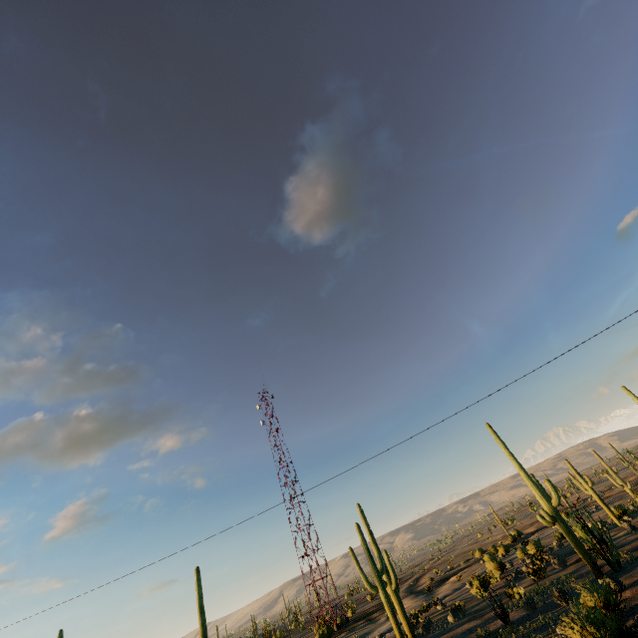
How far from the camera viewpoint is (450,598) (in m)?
39.7

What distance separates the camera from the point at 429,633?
83.6ft

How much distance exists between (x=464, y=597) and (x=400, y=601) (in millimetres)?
15760

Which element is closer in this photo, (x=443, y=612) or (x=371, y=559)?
(x=371, y=559)

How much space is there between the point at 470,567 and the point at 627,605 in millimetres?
63274

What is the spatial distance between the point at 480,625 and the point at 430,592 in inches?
1914

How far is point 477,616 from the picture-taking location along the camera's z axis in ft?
80.1

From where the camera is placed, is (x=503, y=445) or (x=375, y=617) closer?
(x=503, y=445)

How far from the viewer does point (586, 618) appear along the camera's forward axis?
11078 millimetres

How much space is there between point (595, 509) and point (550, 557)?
42.2 m

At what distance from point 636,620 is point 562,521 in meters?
11.4

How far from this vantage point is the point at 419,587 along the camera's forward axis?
72375 mm

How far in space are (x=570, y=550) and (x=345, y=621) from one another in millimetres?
50093

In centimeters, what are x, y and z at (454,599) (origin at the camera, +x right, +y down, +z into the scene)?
(1553, 3227, 3669)

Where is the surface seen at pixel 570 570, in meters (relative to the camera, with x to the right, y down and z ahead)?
(20.03, 20.03, 25.39)

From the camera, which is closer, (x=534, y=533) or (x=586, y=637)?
(x=586, y=637)

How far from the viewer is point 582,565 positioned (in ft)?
82.6

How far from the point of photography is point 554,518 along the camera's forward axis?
69.7 ft

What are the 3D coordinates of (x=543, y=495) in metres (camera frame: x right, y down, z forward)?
(15.66, 12.32, 22.22)

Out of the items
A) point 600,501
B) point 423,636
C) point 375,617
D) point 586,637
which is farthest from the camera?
point 375,617

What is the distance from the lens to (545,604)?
2003 centimetres

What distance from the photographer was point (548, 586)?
75.6ft

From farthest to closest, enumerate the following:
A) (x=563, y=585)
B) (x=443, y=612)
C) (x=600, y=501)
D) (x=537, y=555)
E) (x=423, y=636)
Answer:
1. (x=600, y=501)
2. (x=537, y=555)
3. (x=443, y=612)
4. (x=423, y=636)
5. (x=563, y=585)
